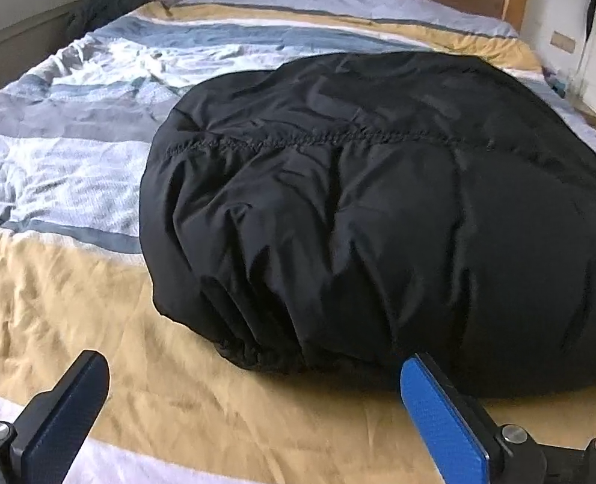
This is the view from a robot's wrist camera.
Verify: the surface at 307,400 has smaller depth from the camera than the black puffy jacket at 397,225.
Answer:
No.
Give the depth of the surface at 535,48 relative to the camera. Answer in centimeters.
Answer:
150.9
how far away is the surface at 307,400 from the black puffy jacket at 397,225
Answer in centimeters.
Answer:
13.6
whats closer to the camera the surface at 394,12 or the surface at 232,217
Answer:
surface at 232,217
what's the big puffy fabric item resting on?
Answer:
It's resting on a bed with a striped cover.
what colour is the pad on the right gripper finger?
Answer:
The pad on the right gripper finger is blue.
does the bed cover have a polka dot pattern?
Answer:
No, the bed cover has wide stripes rather than polka dots.
